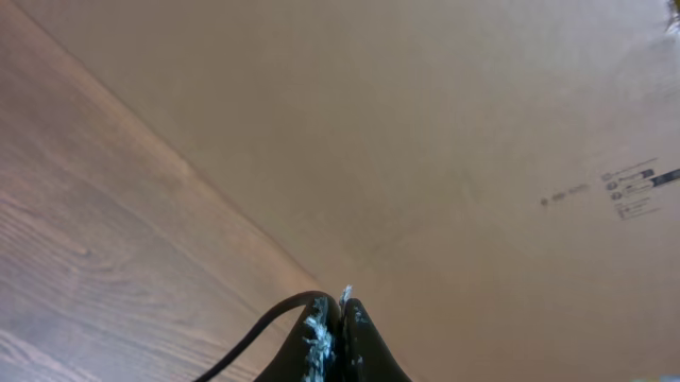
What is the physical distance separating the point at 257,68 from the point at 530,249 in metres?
0.616

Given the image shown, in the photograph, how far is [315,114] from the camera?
0.589 meters

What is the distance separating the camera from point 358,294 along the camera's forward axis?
2.782 feet

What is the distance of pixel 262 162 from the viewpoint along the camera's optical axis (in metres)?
0.662

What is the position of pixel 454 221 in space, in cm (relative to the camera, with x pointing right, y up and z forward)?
(22.1, -5.8, 67.7)

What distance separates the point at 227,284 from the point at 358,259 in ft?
0.948

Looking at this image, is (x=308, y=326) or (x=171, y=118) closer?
(x=308, y=326)

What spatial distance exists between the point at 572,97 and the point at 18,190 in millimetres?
769

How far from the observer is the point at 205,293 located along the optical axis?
1.919ft

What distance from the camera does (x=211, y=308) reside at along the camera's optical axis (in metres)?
0.582

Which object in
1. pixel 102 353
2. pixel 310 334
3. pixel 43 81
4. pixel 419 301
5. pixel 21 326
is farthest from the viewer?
pixel 419 301

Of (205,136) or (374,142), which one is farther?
(205,136)

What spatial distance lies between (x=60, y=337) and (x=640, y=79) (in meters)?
0.820

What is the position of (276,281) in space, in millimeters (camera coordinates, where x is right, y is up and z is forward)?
(-136, -190, 727)

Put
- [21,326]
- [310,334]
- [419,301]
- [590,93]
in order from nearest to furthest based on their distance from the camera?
[310,334]
[21,326]
[590,93]
[419,301]

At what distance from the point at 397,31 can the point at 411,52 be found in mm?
36

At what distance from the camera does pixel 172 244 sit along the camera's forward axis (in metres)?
0.577

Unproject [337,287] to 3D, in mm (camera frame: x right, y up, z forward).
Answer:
(-10, -233, 844)

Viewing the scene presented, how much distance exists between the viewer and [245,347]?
0.598 m

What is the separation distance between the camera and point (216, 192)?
0.706 meters

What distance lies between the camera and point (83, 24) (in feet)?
1.827

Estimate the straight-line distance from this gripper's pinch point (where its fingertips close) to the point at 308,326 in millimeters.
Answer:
24

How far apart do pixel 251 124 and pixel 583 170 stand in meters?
0.572

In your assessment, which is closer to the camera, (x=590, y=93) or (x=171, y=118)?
(x=590, y=93)

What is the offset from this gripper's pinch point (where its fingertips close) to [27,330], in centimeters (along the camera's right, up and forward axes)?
(-35.6, -12.4, 29.4)

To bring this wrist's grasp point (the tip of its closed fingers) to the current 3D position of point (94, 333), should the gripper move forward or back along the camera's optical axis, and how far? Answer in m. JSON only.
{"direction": "forward", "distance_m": 0.341}

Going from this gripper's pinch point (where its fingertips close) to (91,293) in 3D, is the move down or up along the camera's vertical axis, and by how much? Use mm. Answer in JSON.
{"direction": "down", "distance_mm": 102}
